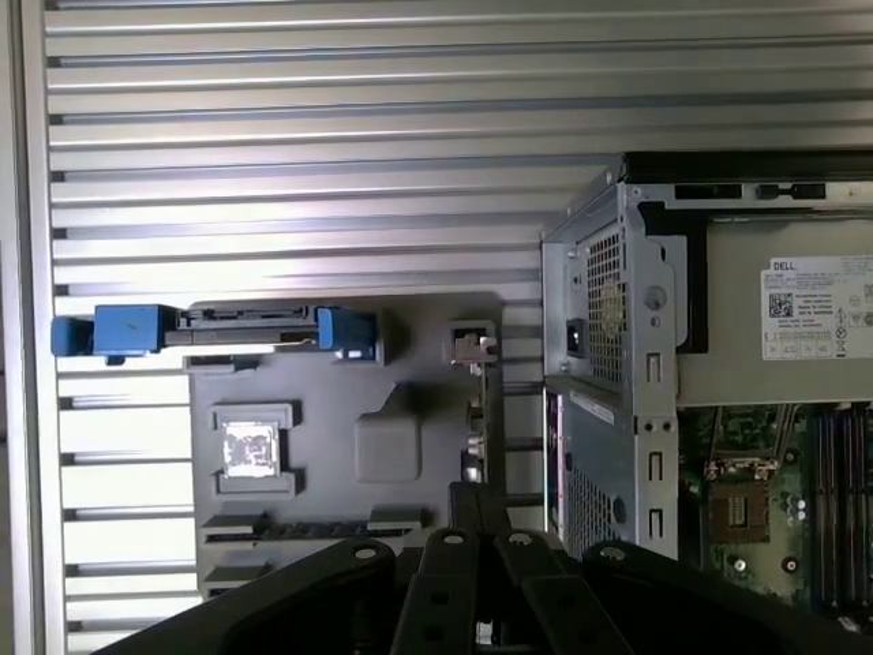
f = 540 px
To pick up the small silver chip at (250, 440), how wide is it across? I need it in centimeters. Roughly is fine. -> 4
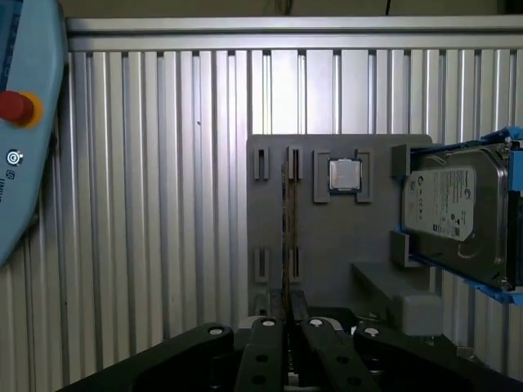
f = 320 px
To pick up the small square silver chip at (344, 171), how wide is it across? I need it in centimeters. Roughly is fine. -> 3
